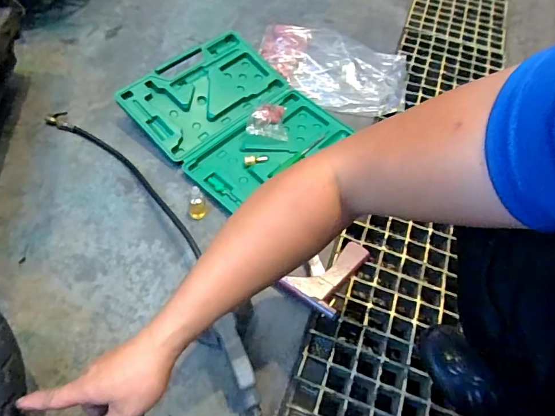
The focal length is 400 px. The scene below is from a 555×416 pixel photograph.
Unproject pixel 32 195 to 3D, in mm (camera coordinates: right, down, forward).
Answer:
(-455, -23, 724)

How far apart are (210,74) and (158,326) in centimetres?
65.3

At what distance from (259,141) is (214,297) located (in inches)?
20.22

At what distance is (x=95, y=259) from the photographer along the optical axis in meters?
0.67

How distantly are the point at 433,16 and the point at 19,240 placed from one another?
1.27 metres

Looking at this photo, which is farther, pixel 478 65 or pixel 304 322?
pixel 478 65

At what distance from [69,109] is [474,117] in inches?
32.99

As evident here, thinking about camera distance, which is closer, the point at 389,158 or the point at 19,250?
the point at 389,158

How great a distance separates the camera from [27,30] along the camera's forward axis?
97.9 cm

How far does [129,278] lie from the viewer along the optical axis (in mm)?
659

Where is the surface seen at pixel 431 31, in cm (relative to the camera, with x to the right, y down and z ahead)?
(45.3, -51.9, 119.1)

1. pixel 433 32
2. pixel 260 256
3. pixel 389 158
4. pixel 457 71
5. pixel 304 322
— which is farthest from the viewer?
pixel 433 32

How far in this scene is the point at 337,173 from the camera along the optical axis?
347mm

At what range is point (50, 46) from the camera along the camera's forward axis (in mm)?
967

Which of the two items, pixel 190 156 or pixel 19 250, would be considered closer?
pixel 19 250

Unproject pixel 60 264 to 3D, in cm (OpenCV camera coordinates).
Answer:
(-36.5, 9.5, 65.7)

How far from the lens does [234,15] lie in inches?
44.88

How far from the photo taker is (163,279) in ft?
2.17

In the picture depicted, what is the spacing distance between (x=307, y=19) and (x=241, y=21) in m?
0.20

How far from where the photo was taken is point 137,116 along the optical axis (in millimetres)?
794

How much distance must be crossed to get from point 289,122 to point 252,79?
143 mm

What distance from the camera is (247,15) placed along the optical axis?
114.7 cm

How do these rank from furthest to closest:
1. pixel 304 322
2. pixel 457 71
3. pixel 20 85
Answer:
pixel 457 71
pixel 20 85
pixel 304 322
